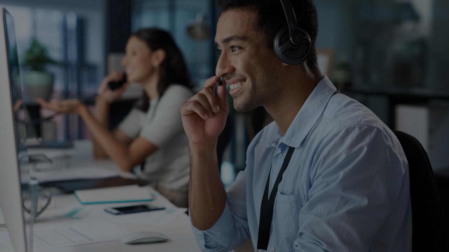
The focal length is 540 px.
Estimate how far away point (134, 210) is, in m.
1.743
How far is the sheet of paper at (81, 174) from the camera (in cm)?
233.4
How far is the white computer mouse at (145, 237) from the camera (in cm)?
139.1
